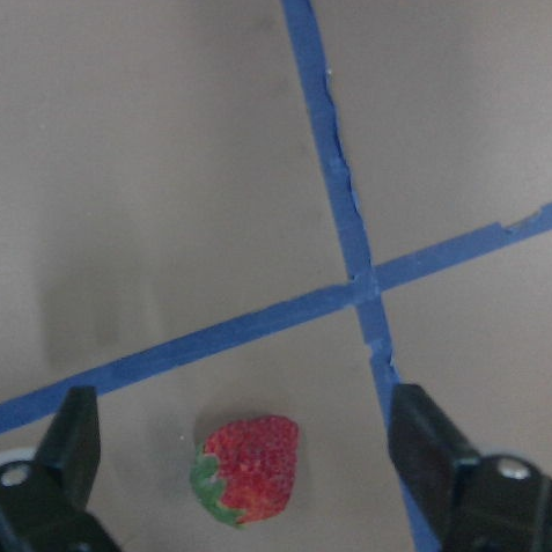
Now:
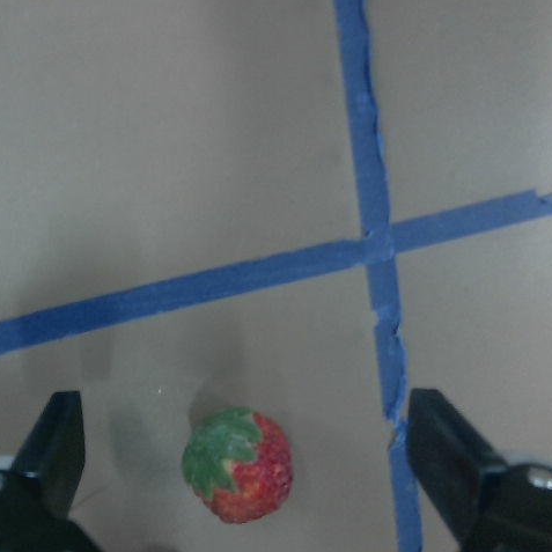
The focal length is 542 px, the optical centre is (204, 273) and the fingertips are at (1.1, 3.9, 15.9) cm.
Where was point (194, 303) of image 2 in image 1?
[206, 355]
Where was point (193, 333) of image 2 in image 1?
[207, 382]
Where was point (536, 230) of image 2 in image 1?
[506, 257]
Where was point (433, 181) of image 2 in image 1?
[406, 225]
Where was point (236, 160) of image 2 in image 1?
[230, 227]
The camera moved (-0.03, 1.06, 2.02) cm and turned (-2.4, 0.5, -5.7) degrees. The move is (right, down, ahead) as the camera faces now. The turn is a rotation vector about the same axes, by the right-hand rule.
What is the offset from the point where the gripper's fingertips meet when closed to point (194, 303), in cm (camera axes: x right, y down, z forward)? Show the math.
Same point in image 1: (206, 355)
Lens distortion: small
Without the rotation = (206, 355) rotated by (2.4, -0.5, 5.7) degrees = (194, 332)
Disparity in y = 332 - 303 = 29 px
Pixels from centre = 332 - 273 = 59 px
Depth = (focal length × move down - pixels from centre × move ahead) / disparity = (542 × 1.06 - 59 × 2.02) / 29 = (574.52 - 119.18) / 29 = 455.34 / 29 = 15.7 cm
Right of the camera = (x - centre x) × depth / focal length = (194 - 204) × 15.7 / 542 = -0.3 cm
Down from the camera = (y - centre y) × depth / focal length = (303 - 273) × 15.7 / 542 = 0.9 cm
From the fingertips = (right, down, depth) - fingertips = (-0.3, 0.9, 15.7) - (1.1, 3.9, 15.9) = (-1.4, -3.0, -0.2) cm
If I closed now, would that point be between the fingertips? no
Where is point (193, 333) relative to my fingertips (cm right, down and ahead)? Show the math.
Same point in image 1: (207, 382)
Lens distortion: small
Without the rotation = (207, 382) rotated by (2.4, -0.5, 5.7) degrees = (193, 358)
Disparity in y = 358 - 333 = 25 px
Pixels from centre = 358 - 273 = 85 px
Depth = (focal length × move down - pixels from centre × move ahead) / disparity = (542 × 1.06 - 85 × 2.02) / 25 = (574.52 - 171.7) / 25 = 402.82 / 25 = 16.1 cm
Right of the camera = (x - centre x) × depth / focal length = (193 - 204) × 16.1 / 542 = -0.3 cm
Down from the camera = (y - centre y) × depth / focal length = (333 - 273) × 16.1 / 542 = 1.8 cm
From the fingertips = (right, down, depth) - fingertips = (-0.3, 1.8, 16.1) - (1.1, 3.9, 15.9) = (-1.4, -2.1, 0.2) cm
If I closed now, would that point be between the fingertips? no
